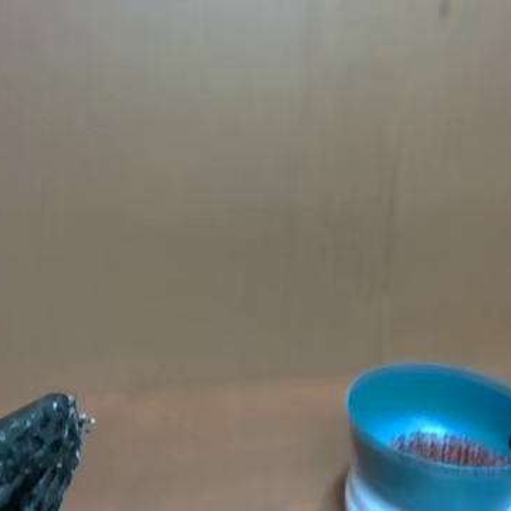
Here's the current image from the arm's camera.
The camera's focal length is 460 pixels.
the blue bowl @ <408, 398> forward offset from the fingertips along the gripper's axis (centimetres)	28.9
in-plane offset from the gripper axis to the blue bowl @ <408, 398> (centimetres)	right by 10.6, then down by 26.5
